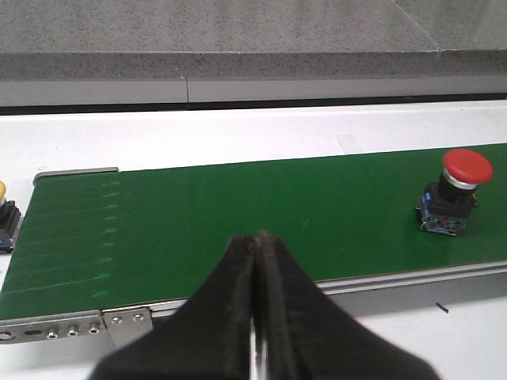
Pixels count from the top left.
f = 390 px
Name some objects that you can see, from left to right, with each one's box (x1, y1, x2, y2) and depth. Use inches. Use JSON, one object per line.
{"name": "green board", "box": [0, 144, 507, 319], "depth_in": 13.0}
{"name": "red-topped black button", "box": [443, 148, 494, 184], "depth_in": 13.1}

